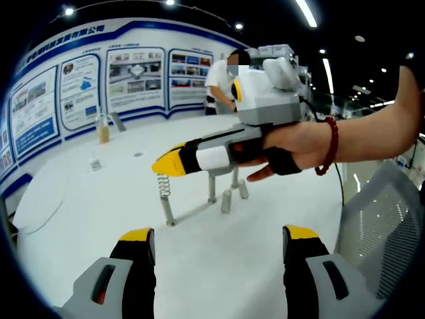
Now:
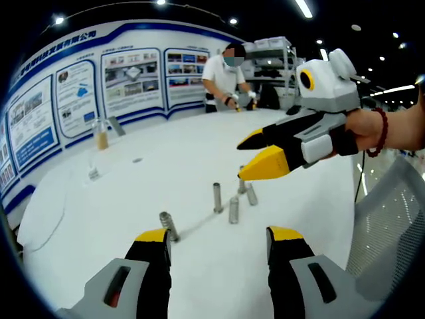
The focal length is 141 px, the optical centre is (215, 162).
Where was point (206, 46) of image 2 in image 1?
[210, 49]
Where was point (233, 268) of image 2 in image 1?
[223, 251]
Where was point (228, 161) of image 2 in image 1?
hidden
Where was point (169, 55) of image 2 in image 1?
[174, 56]
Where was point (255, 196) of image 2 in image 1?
[247, 191]
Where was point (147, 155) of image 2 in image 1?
[147, 151]
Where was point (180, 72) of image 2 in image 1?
[183, 73]
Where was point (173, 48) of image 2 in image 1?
[178, 49]
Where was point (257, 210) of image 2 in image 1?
[248, 203]
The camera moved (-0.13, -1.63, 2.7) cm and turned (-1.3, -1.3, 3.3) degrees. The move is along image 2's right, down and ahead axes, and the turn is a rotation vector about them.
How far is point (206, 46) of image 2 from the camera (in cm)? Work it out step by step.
In image 1: (210, 49)
Lens distortion: too large to triangulate
Estimated depth: about 206.3 cm
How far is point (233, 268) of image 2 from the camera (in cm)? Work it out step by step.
In image 1: (223, 251)
Lens distortion: too large to triangulate
Estimated depth: about 14.2 cm
